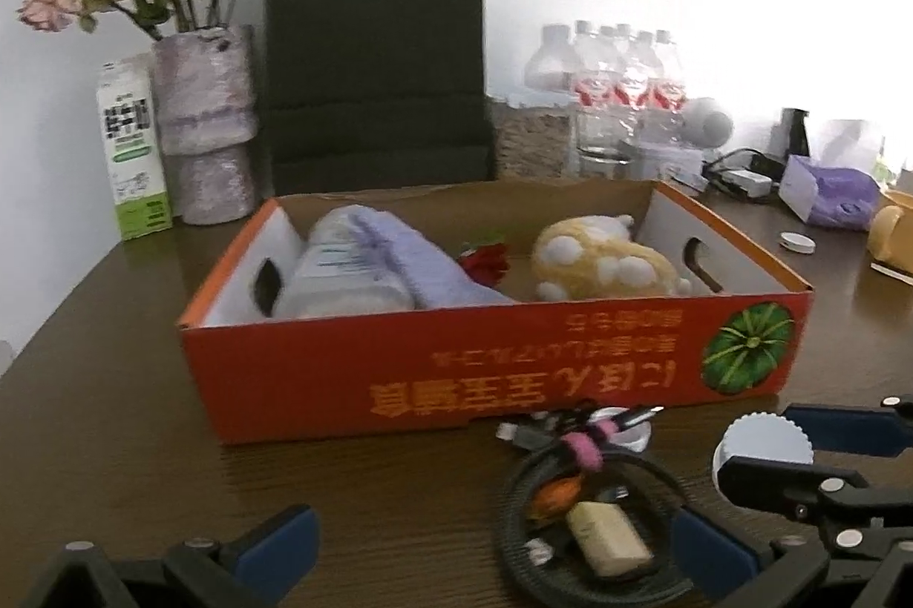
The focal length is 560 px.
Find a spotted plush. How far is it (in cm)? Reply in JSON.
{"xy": [597, 261], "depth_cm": 36.0}
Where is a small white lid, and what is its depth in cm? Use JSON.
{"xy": [797, 242], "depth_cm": 53.6}
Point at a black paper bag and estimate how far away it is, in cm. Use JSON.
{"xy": [375, 61], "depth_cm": 55.1}
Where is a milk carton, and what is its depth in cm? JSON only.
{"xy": [133, 157], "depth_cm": 54.2}
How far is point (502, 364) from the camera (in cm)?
26.4
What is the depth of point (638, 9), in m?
0.663
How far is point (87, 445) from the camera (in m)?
0.268
